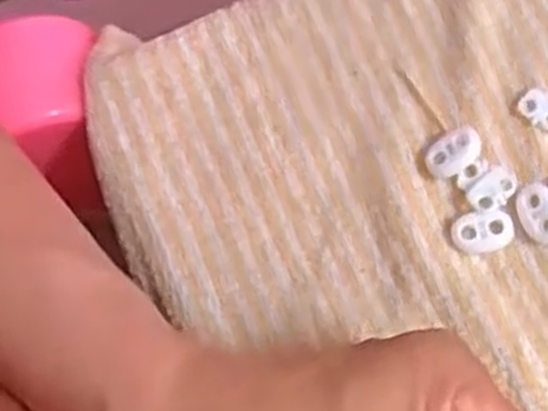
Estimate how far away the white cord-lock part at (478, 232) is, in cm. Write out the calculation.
Opposite edges: (449, 232), (514, 232)
Real size: about 2.4 cm
Size in the image = 514 - 449 = 65 px
Focal length: about 890 px
Depth = focal length * real size / size in the image = 890 * 2.4 / 65 = 32.9 cm
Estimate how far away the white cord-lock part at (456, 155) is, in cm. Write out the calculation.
Opposite edges: (429, 172), (477, 133)
Real size: about 2.3 cm
Size in the image = sqrt((477 - 429)^2 + (172 - 133)^2) = 62 px
Depth = focal length * real size / size in the image = 890 * 2.3 / 62 = 33.0 cm
